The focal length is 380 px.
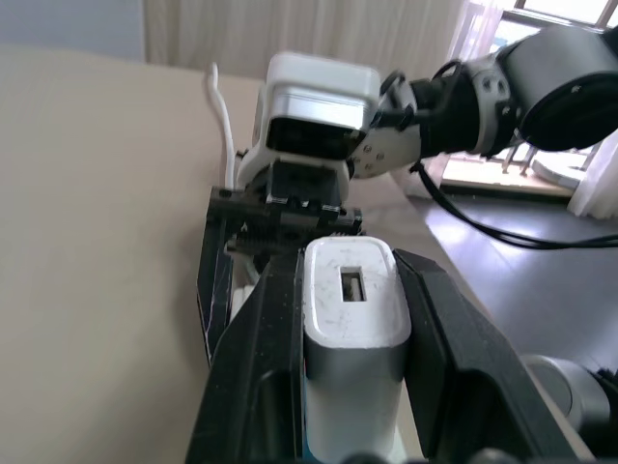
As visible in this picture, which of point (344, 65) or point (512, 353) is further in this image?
point (344, 65)

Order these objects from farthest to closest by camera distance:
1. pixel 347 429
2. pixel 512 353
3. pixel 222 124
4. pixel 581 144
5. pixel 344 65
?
pixel 222 124
pixel 581 144
pixel 344 65
pixel 347 429
pixel 512 353

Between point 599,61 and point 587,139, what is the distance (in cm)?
5.0

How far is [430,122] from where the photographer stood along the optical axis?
0.264 m

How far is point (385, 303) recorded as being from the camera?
81 mm

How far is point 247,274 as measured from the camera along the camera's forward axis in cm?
22.5

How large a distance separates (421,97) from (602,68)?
10.4 cm

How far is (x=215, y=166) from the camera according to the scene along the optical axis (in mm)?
367

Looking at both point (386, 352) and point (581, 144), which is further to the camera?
point (581, 144)

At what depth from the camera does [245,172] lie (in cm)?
20.9

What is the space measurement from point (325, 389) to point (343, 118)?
0.358ft

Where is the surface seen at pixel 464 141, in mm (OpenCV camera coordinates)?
(111, -66, 271)

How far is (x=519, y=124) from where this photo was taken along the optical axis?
250 mm

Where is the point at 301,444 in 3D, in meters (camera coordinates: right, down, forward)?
(-0.001, 0.036, 0.065)

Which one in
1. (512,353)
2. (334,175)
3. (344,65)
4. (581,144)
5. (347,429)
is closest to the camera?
(512,353)

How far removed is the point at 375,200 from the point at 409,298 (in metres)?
0.297

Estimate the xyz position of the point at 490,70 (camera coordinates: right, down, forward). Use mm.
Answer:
(122, -111, 255)

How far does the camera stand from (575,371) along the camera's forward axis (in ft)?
1.166

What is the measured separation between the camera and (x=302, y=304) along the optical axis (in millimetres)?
74

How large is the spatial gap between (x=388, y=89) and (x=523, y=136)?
9.7 cm

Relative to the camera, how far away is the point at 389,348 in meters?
0.073

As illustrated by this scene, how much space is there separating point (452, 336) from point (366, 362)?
0.019 metres
